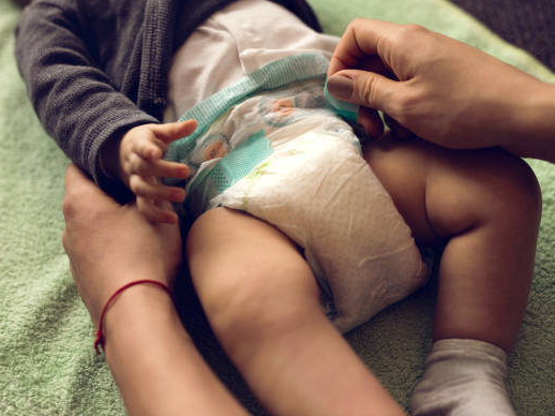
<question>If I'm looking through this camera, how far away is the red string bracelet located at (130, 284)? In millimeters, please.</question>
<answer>446</answer>
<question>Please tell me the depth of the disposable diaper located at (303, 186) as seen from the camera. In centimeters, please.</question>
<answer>45.1</answer>
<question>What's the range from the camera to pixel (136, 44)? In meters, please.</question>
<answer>0.536</answer>
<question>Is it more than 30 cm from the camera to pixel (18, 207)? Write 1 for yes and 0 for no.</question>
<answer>1</answer>
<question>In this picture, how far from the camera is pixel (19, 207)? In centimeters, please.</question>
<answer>55.9</answer>
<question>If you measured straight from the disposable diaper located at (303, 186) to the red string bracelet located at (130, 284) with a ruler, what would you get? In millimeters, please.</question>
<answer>124</answer>
